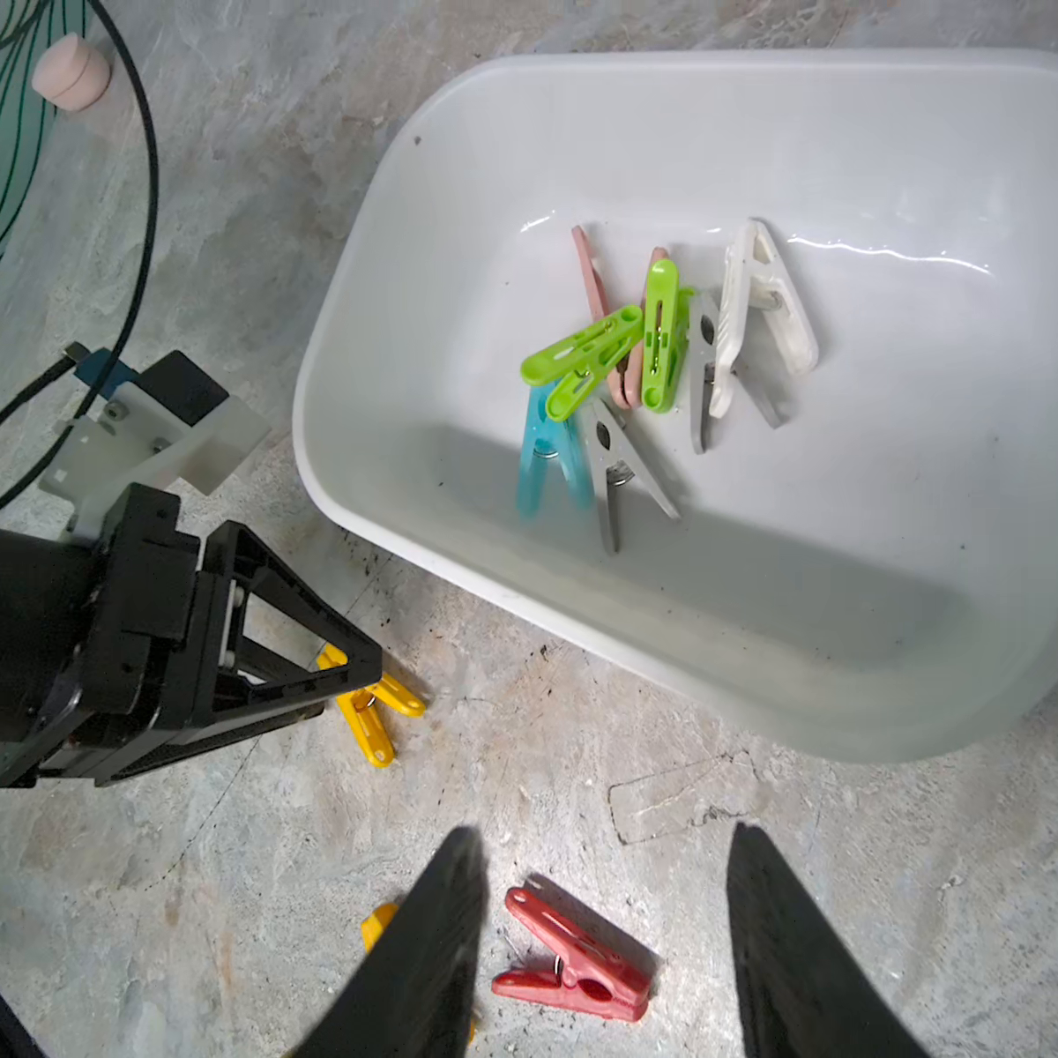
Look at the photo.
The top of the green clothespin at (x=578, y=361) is 1.3 inches above the table.
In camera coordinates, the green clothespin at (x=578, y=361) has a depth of 8.5 inches.
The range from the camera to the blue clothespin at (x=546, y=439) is 9.4 inches.
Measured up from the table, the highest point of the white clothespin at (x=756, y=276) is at 1.0 inches.
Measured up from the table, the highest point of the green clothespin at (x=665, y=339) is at 1.0 inches.
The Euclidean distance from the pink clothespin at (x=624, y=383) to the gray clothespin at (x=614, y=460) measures 1.1 inches.
